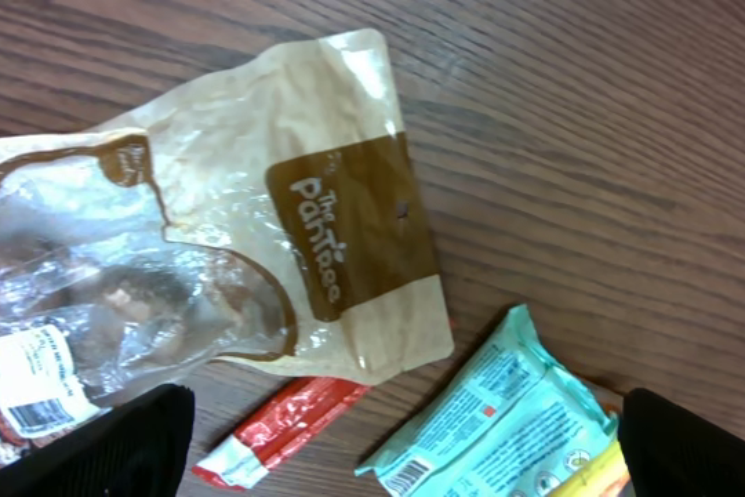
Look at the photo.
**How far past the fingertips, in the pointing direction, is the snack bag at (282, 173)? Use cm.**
approximately 9.9cm

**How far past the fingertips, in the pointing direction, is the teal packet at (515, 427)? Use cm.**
approximately 9.0cm

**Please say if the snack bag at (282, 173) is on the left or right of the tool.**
left

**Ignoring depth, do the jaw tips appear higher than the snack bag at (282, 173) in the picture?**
no

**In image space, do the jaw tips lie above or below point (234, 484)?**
above

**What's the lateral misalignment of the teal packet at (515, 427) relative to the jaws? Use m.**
0.052m right

